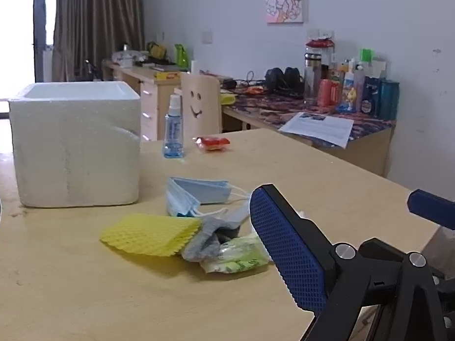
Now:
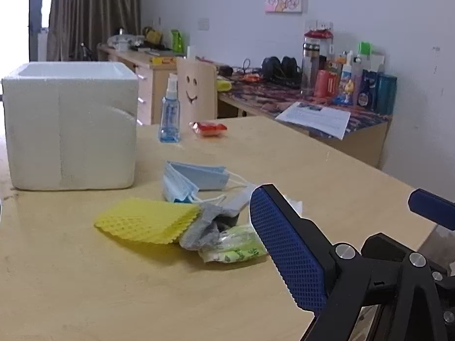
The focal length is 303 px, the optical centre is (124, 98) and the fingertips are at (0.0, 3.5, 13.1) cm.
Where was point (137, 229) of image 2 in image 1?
[141, 243]
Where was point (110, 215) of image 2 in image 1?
[116, 230]
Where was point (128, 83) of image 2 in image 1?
[131, 102]
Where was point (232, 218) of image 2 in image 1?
[233, 230]
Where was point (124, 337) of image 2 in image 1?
out of view
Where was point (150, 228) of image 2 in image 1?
[154, 242]
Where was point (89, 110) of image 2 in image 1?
[93, 129]
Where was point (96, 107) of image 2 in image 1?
[100, 126]
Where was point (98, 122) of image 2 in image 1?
[102, 141]
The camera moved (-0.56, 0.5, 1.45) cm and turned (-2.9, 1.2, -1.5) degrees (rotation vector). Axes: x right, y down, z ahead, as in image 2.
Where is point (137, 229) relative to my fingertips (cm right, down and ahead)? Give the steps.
In image 1: (141, 243)
Lens distortion: too large to triangulate
Depth ≈ 29.4 cm
Right of the camera ≈ 1.3 cm
Down from the camera ≈ 13.5 cm
From the fingertips = (right, down, depth) - fingertips = (1.3, 13.5, 29.4) - (0.0, 3.5, 13.1) = (1.3, 10.0, 16.3) cm
Would closing now pinch that exact spot? no
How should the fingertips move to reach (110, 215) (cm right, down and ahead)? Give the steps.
In image 1: (116, 230)
Lens distortion: small
Corrected for the turn = (116, 230) rotated by (2.9, -1.2, 1.5) degrees = (107, 212)
Shift in x = 107 - 110 = -3 px, too small to triangulate
Depth ≈ 32.9 cm
Right of the camera ≈ -1.6 cm
Down from the camera ≈ 13.3 cm
From the fingertips = (right, down, depth) - fingertips = (-1.6, 13.3, 32.9) - (0.0, 3.5, 13.1) = (-1.6, 9.8, 19.8) cm
Would closing now pinch that exact spot? no
